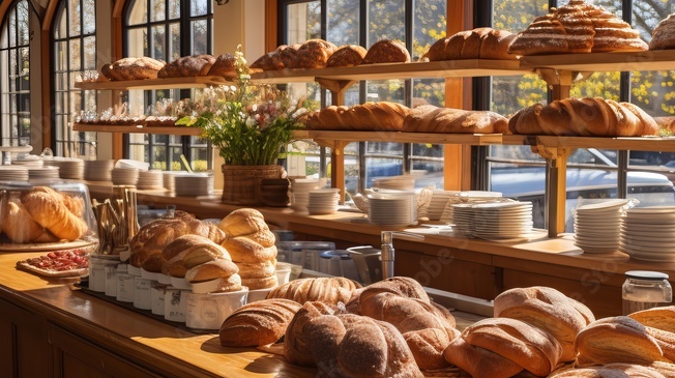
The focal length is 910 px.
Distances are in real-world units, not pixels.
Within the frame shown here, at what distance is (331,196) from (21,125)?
6.85 metres

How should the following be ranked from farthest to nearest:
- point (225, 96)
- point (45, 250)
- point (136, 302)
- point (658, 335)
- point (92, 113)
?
point (92, 113)
point (225, 96)
point (45, 250)
point (136, 302)
point (658, 335)

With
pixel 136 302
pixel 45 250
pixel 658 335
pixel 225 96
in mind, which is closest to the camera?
pixel 658 335

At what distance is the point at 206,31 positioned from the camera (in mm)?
6912

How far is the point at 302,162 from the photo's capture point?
244 inches

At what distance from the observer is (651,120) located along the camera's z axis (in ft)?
11.3

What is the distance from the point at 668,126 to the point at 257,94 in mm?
2336

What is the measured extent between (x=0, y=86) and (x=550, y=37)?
348 inches

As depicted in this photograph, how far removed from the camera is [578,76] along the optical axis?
3793mm

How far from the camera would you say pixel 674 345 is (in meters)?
1.47

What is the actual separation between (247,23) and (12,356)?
378 centimetres

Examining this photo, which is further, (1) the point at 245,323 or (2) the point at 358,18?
(2) the point at 358,18

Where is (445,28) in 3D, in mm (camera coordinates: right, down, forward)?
(600, -888, 5068)

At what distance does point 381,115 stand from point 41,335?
7.58 ft

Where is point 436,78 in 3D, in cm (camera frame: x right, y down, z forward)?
(54, -60, 496)

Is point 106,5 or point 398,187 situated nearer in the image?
point 398,187

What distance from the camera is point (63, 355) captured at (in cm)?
247

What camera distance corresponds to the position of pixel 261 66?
17.1ft

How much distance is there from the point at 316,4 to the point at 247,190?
1618 mm

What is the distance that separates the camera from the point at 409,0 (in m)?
5.27

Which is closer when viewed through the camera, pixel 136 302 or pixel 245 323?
pixel 245 323

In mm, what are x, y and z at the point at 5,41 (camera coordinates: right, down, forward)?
(-3893, -1722, 10677)

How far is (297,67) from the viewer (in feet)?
16.3
